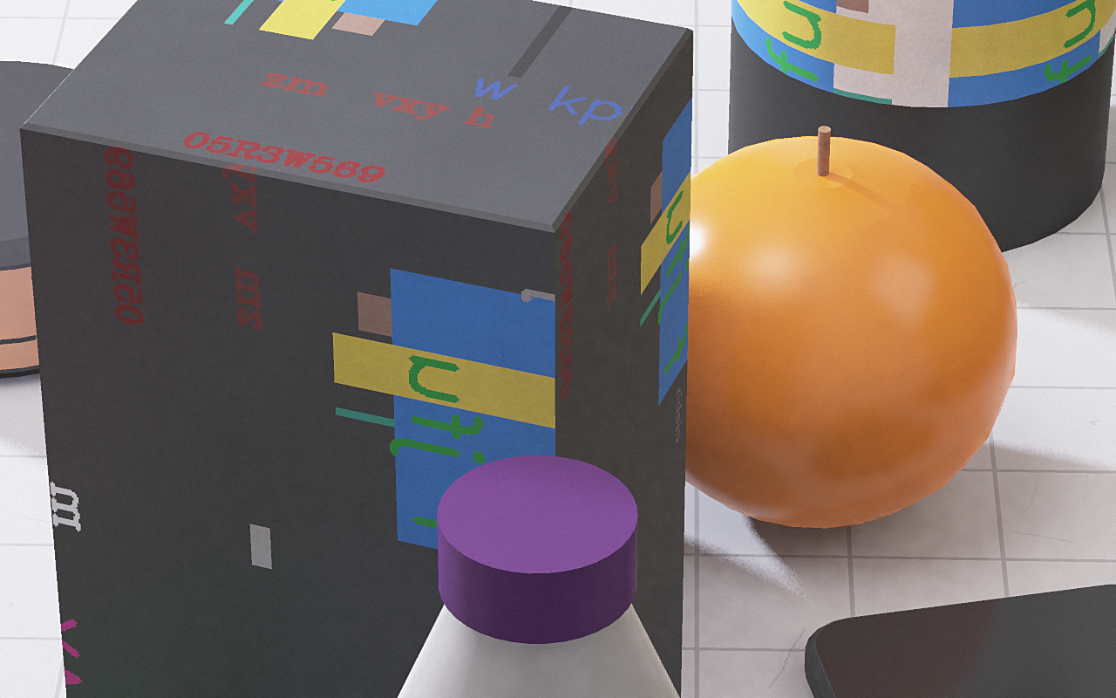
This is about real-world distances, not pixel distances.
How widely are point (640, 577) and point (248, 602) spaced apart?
71 millimetres

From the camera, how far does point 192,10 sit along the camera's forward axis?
0.716 metres

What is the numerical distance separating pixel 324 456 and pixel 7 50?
0.371 meters

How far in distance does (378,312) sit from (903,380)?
18.5 cm

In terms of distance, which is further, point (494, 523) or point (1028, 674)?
point (1028, 674)

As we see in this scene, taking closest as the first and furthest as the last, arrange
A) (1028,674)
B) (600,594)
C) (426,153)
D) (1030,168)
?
(600,594) → (426,153) → (1028,674) → (1030,168)

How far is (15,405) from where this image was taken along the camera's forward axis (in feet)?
3.015

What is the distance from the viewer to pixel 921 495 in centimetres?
86.3

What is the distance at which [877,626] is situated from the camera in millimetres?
841

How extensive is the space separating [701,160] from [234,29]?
0.305 m

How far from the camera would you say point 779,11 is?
37.40 inches

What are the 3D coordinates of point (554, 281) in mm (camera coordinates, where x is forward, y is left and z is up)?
(664, 1, 10)

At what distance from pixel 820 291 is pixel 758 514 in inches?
2.12

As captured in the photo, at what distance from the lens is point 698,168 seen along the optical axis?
99.9 cm

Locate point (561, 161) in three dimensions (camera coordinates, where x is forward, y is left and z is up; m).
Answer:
(0.675, -0.001, 0.029)

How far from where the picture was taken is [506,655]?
63.9cm

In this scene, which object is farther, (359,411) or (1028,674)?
(1028,674)

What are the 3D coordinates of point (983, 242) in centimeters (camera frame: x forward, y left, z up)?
(85.7, -8.5, 2.1)

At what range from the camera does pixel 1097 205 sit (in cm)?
98.6

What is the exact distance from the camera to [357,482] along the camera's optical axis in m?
0.700

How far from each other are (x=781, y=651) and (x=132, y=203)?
0.214 metres

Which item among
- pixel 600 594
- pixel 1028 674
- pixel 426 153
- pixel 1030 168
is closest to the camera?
pixel 600 594
